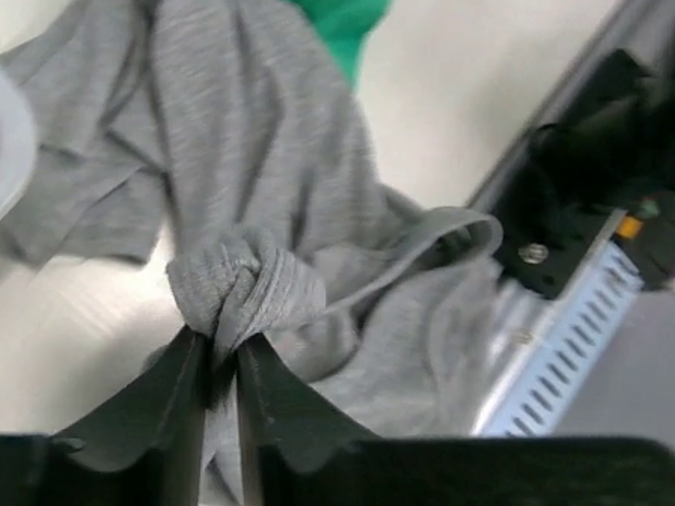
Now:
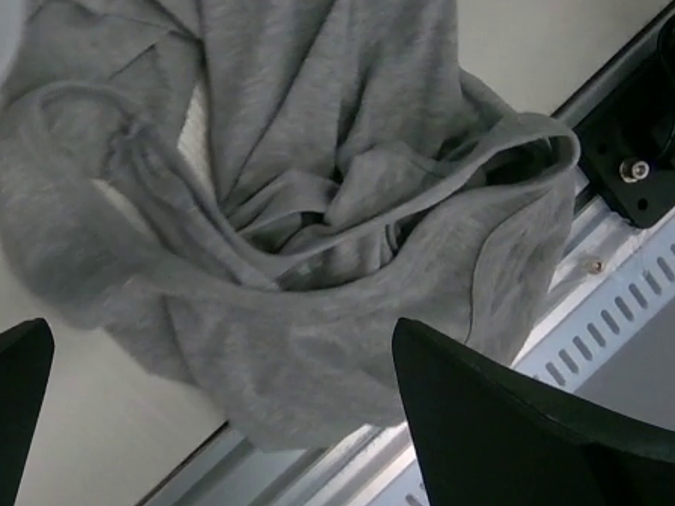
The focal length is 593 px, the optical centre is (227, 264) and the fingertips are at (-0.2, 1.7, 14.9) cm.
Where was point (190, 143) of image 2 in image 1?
[163, 258]
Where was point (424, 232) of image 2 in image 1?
[379, 317]
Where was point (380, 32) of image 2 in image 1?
[312, 157]
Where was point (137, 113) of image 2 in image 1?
[115, 235]
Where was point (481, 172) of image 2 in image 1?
[422, 256]
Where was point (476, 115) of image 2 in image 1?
[399, 217]
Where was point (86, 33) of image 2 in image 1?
[69, 175]
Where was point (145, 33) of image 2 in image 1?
[118, 172]
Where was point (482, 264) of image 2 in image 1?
[432, 339]
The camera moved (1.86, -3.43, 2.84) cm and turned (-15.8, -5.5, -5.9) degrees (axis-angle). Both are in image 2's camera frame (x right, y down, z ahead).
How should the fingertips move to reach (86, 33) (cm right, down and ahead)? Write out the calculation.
In image 1: (69, 175)
Lens distortion: small
With the camera's turn undone = (69, 175) rotated by (15.8, 5.5, 5.9) degrees = (137, -15)
Disparity in x = 137 − 86 = 51 px
Pixels from centre = 137 − 227 = -90 px
Depth = (focal length × move right − pixels from centre × move ahead) / disparity = (593 × 1.86 − (-90) × 2.84) / 51 = (1102.98 − (-255.6)) / 51 = 1358.58 / 51 = 26.6 cm
Right of the camera = (x − centre x) × depth / focal length = (86 − 227) × 26.6 / 593 = -6.3 cm
Down from the camera = (y − centre y) × depth / focal length = (33 − 264) × 26.6 / 593 = -10.4 cm
Offset = (right, down, depth) − fingertips = (-6.3, -10.4, 26.6) − (-0.2, 1.7, 14.9) = (-6.1, -12.1, 11.7) cm
Between the fingers? no
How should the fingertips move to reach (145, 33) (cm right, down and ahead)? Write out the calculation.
In image 1: (118, 172)
Lens distortion: small
With the camera's turn undone = (118, 172) rotated by (15.8, 5.5, 5.9) degrees = (189, -14)
Disparity in y = -14 − 33 = -47 px
Pixels from centre = -14 − 264 = -278 px
Depth = (focal length × move down − pixels from centre × move ahead) / disparity = (593 × (-3.43) − (-278) × 2.84) / (-47) = (-2033.99 − (-789.52)) / (-47) = -1244.47 / (-47) = 26.5 cm
Right of the camera = (x − centre x) × depth / focal length = (145 − 227) × 26.5 / 593 = -3.7 cm
Down from the camera = (y − centre y) × depth / focal length = (33 − 264) × 26.5 / 593 = -10.3 cm
Offset = (right, down, depth) − fingertips = (-3.7, -10.3, 26.5) − (-0.2, 1.7, 14.9) = (-3.5, -12.0, 11.6) cm
Between the fingers? no
